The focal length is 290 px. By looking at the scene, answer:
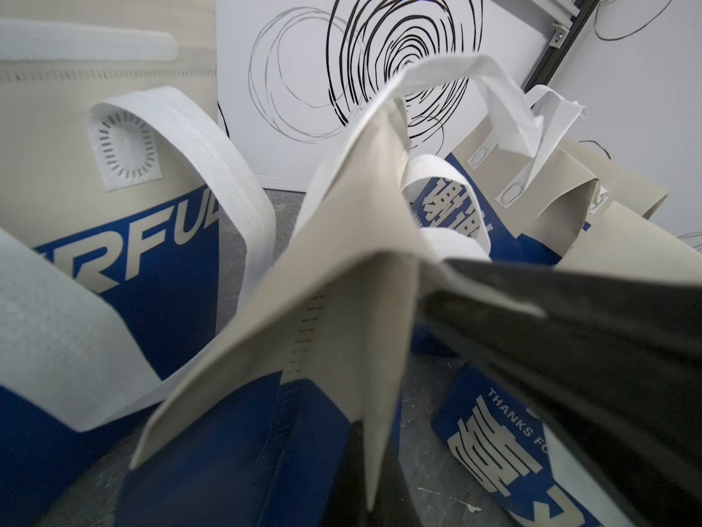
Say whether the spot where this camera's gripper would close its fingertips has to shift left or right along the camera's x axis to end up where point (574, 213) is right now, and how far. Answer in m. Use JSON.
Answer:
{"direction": "right", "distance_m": 0.208}

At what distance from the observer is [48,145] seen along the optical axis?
0.112m

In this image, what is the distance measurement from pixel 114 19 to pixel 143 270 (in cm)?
10.5

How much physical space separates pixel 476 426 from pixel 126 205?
0.299 m

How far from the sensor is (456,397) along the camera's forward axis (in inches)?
11.38

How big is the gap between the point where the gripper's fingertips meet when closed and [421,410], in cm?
27.4

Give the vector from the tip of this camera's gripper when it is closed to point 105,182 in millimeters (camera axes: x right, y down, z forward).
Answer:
(-110, -84, 37)

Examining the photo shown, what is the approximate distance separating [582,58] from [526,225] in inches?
22.45

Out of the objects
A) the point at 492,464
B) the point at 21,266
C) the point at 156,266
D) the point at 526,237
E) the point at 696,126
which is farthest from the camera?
the point at 696,126

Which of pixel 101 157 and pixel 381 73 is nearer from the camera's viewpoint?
pixel 101 157

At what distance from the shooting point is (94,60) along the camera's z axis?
0.114 m

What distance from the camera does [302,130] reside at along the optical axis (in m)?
0.557

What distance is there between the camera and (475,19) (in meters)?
0.536

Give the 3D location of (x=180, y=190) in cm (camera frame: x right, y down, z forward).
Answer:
(-9.2, -3.7, 16.5)

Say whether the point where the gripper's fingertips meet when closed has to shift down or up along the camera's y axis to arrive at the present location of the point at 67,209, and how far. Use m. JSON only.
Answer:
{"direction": "up", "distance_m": 0.071}

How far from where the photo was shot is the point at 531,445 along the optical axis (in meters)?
0.227

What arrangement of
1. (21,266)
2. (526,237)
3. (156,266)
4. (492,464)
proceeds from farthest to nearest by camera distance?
(526,237), (492,464), (156,266), (21,266)

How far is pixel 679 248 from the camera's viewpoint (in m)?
0.168

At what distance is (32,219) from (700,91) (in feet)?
2.575

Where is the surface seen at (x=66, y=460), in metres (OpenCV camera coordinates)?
(-0.181, 0.117, 0.196)

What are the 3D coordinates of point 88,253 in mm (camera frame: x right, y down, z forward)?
(-116, -4, 137)

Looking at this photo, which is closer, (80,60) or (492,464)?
(80,60)

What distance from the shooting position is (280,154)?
57.0 cm

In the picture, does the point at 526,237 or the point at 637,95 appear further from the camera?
the point at 637,95

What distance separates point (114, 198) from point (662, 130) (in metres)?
0.751

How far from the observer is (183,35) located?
0.136 metres

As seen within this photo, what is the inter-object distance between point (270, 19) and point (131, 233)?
16.99 inches
